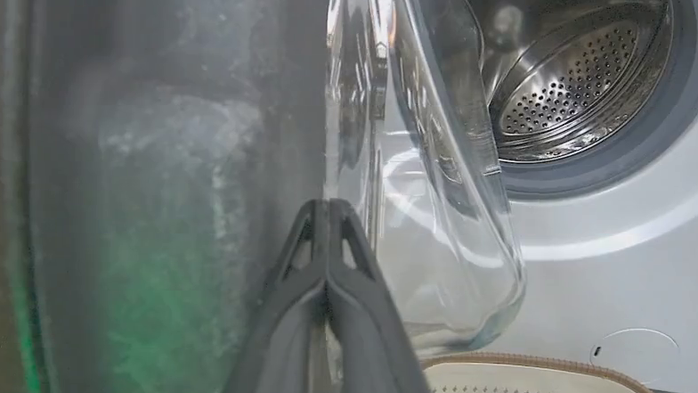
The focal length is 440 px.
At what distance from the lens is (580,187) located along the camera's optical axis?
21.03 inches

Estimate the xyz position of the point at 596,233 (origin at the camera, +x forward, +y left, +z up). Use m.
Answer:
(0.553, -0.310, -0.046)

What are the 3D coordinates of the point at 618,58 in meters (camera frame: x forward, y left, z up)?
(0.745, -0.463, 0.238)

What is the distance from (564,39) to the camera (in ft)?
2.56

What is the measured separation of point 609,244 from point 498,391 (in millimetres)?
230

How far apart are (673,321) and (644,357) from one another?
0.07 metres

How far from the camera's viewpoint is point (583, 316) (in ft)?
1.97

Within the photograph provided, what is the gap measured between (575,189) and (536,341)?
0.24 m

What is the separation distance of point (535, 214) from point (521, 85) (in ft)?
1.23

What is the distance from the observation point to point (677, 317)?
569 millimetres

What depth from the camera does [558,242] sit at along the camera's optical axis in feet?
1.87

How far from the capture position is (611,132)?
0.53 m

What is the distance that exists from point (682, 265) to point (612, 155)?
0.16 meters

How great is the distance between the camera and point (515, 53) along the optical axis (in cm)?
81.5

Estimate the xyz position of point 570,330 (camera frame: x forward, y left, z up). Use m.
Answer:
(0.615, -0.308, -0.187)

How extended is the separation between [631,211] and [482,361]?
0.26 m

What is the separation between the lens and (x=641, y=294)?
56.4 cm

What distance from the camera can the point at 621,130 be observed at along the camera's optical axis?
0.52 m
